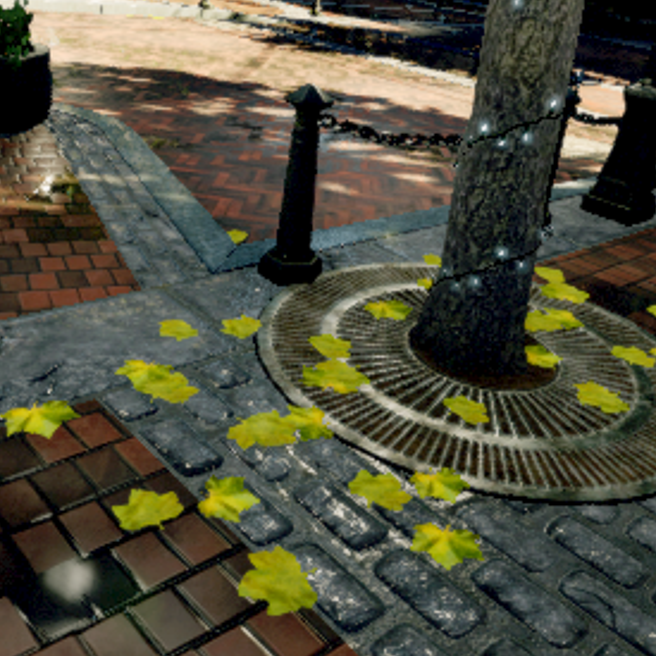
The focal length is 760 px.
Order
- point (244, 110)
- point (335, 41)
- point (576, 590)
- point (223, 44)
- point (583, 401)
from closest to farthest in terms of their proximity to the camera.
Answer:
1. point (576, 590)
2. point (583, 401)
3. point (244, 110)
4. point (223, 44)
5. point (335, 41)

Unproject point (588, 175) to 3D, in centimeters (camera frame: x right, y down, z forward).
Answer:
(235, -138, 684)

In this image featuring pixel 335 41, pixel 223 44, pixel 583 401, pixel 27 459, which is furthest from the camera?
pixel 335 41

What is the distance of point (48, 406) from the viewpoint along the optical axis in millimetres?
2427

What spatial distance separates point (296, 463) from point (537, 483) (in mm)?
757

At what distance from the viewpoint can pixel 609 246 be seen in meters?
4.70

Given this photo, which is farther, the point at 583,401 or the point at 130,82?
the point at 130,82

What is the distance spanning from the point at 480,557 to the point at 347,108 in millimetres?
6814

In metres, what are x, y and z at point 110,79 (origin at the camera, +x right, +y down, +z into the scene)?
(-2.26, -2.60, 7.95)

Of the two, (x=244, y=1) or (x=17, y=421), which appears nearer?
(x=17, y=421)

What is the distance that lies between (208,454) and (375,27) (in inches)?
640

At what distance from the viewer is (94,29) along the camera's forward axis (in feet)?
36.2

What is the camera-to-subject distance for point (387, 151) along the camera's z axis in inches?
263

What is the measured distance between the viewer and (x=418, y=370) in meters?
2.94

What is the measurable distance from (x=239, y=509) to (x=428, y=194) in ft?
13.0

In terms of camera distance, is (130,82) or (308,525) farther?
(130,82)

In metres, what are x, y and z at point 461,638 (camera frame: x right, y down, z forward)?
(0.32, 0.74, 1.83)

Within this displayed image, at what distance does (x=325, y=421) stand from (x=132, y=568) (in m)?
0.84

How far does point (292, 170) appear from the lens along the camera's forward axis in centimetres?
336

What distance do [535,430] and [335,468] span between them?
77 centimetres

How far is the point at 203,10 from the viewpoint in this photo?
14.1 m

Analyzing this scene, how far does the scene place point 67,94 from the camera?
7107 millimetres

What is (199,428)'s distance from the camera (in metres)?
2.45
